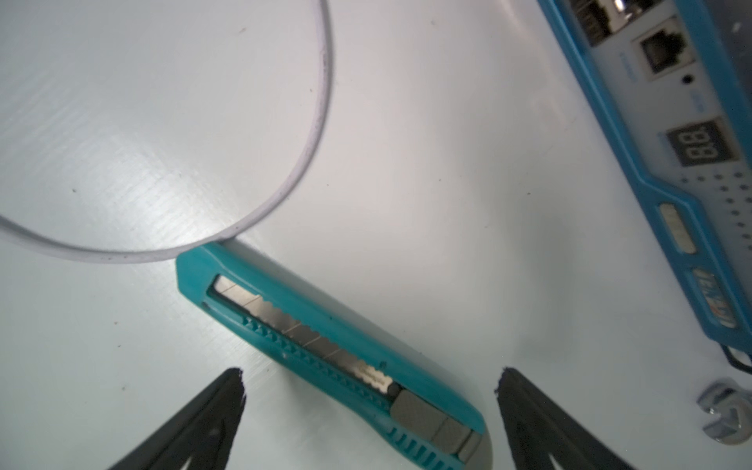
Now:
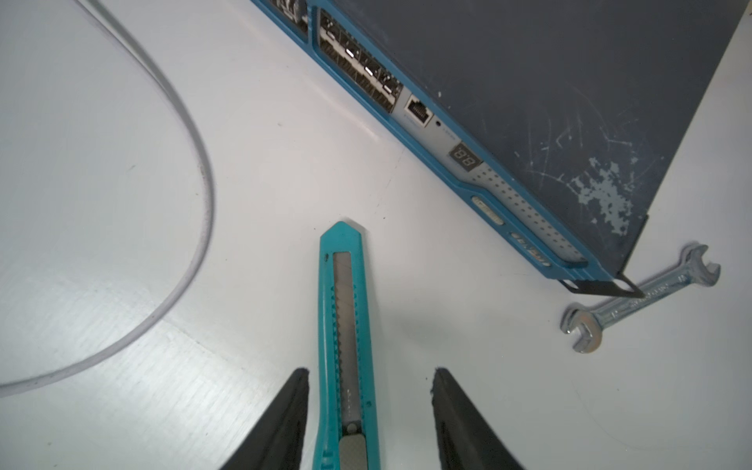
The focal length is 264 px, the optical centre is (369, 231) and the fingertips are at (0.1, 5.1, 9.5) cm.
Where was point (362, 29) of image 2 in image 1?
out of view
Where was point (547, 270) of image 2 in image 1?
[721, 331]
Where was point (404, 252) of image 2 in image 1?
[524, 247]
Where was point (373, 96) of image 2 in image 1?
[579, 14]
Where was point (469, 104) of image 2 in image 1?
out of view
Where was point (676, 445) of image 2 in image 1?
out of view
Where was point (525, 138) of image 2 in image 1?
out of view
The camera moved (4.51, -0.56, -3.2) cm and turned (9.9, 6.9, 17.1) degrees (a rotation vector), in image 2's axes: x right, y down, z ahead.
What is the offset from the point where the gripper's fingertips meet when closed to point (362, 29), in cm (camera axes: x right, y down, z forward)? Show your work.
Same point in image 1: out of view, so can't triangulate
Estimated depth ≈ 13.3 cm
Right of the camera ≈ -0.4 cm
Down from the camera ≈ -9.5 cm
Offset = (right, down, depth) − fingertips = (-0.4, -9.5, 13.3) − (0.1, 5.1, 9.5) = (-0.5, -14.6, 3.8) cm
Between the fingers? no
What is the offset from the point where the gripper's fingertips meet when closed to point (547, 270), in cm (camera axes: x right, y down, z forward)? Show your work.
Same point in image 1: (721, 331)
Lens distortion: small
Without the rotation = (721, 331) rotated by (-9.9, -6.9, -17.1) degrees = (675, 271)
Parallax in x = 675 − 547 = 128 px
Pixels from centre = 675 − 369 = 306 px
Depth = (focal length × move right − pixels from centre × move ahead) ÷ parallax = (264 × 4.51 − 306 × (-3.2)) ÷ 128 = (1190.64 − (-979.2)) ÷ 128 = 2169.84 ÷ 128 = 17.0 cm
Right of the camera ≈ 11.5 cm
Down from the camera ≈ 2.3 cm
Offset = (right, down, depth) − fingertips = (11.5, 2.3, 17.0) − (0.1, 5.1, 9.5) = (11.4, -2.8, 7.5) cm
Between the fingers? no
